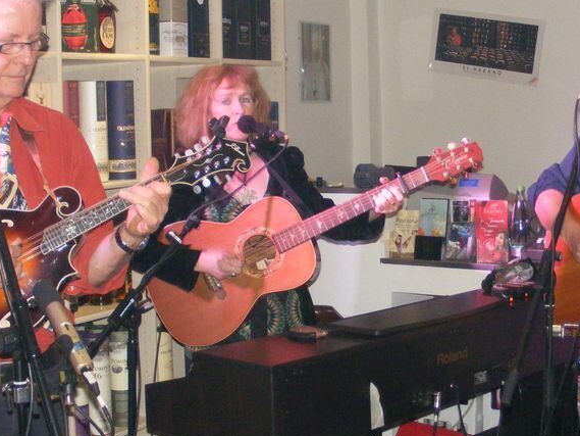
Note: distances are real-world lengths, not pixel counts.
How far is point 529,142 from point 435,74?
2.28ft

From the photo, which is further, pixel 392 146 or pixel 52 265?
pixel 392 146

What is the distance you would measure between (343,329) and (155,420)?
54cm

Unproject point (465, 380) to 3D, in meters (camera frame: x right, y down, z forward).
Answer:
(0.49, 0.45, 2.81)

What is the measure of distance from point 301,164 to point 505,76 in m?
3.12

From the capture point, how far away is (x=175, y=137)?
3.19 metres

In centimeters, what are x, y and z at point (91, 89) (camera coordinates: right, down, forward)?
(-61, -39, 312)

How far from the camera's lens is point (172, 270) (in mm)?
2849

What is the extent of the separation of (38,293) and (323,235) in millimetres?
1531

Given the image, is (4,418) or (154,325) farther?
(154,325)

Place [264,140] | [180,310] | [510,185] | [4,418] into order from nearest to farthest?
[4,418], [264,140], [180,310], [510,185]

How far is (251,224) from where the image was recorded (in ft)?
9.51

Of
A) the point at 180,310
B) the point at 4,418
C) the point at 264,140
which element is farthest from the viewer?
the point at 180,310

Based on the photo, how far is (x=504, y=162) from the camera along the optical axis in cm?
589

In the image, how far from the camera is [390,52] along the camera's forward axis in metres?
6.15

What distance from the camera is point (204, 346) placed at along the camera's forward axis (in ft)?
9.54

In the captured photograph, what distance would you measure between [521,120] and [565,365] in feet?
9.28

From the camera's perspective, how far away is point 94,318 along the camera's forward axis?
3084mm

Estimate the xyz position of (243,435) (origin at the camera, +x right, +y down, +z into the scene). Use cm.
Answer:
(-11, 52, 240)

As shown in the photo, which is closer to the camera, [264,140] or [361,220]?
[264,140]

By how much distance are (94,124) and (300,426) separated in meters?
1.25

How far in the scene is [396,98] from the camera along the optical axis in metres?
6.16

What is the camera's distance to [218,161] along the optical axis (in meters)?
2.01
